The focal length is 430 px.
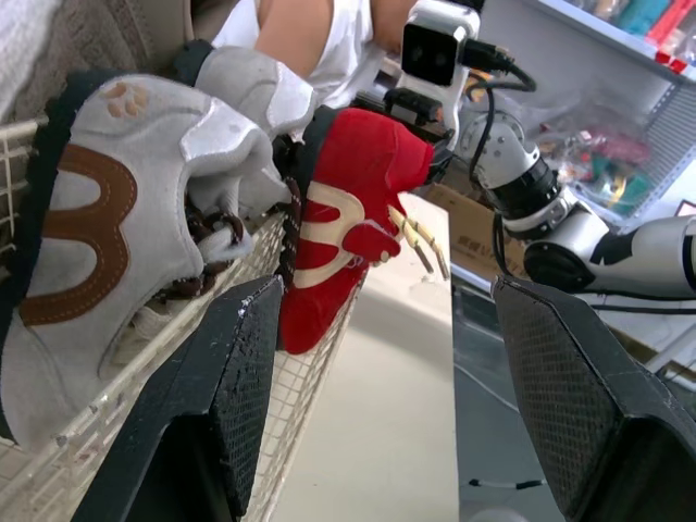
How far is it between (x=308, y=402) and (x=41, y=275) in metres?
0.139

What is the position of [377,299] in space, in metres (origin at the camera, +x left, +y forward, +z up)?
(-0.028, 0.475, -0.044)

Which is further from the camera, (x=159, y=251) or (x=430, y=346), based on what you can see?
(x=430, y=346)

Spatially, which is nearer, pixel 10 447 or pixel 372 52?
pixel 10 447

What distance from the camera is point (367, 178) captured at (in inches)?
8.79

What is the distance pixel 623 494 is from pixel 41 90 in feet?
0.804

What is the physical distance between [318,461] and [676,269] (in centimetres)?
32.1

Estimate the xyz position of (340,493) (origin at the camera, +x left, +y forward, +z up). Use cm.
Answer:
(0.8, 28.7, -15.7)

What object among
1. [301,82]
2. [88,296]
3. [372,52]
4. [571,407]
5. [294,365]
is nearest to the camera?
[571,407]

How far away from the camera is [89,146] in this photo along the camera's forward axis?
0.475 feet

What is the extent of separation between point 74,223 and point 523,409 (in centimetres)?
15.0

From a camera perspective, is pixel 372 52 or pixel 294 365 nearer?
pixel 294 365

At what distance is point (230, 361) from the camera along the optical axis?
66 mm

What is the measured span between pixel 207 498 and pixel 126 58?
0.194 m

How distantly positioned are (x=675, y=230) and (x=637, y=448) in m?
0.374

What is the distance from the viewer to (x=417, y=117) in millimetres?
313

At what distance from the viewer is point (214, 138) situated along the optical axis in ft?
0.497

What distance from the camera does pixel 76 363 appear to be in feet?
0.503

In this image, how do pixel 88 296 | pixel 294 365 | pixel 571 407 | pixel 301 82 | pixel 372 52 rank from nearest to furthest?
pixel 571 407 → pixel 88 296 → pixel 301 82 → pixel 294 365 → pixel 372 52

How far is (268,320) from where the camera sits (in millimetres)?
92

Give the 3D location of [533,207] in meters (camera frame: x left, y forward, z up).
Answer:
(-0.176, 0.417, 0.051)

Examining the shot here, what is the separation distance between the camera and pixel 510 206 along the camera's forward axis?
424 mm

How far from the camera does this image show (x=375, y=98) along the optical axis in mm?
334
